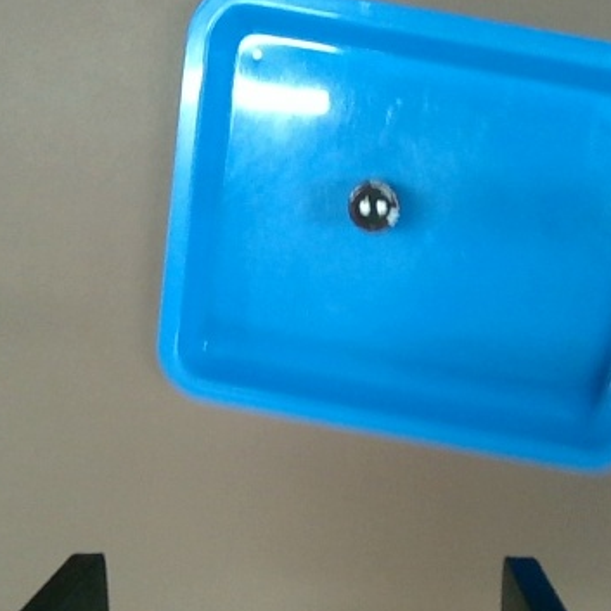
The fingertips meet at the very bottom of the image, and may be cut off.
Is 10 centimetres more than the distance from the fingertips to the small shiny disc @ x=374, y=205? No.
